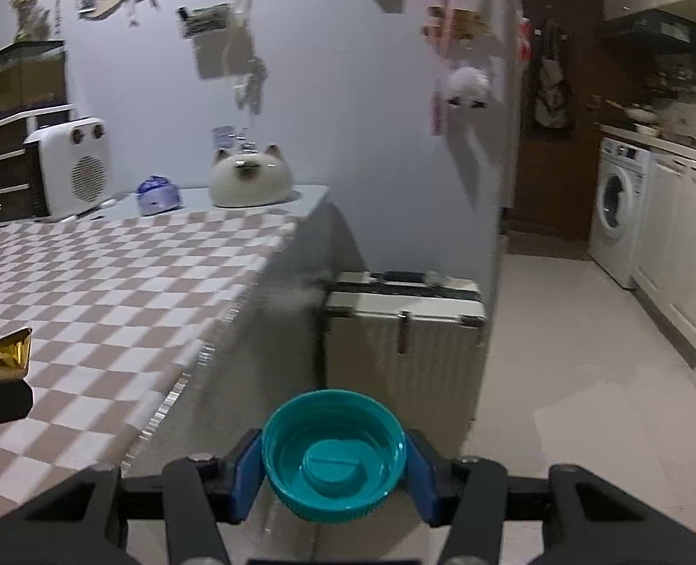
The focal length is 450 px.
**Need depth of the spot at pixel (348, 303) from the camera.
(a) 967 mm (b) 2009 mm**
a

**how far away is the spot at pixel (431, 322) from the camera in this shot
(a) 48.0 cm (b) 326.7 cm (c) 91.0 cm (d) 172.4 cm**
c

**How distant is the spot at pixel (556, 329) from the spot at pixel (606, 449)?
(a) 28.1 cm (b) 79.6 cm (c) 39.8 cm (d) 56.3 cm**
b

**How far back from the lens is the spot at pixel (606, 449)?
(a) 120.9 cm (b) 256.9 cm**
a

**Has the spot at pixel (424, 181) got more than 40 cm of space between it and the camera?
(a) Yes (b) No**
a

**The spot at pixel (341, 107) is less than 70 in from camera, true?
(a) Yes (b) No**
a

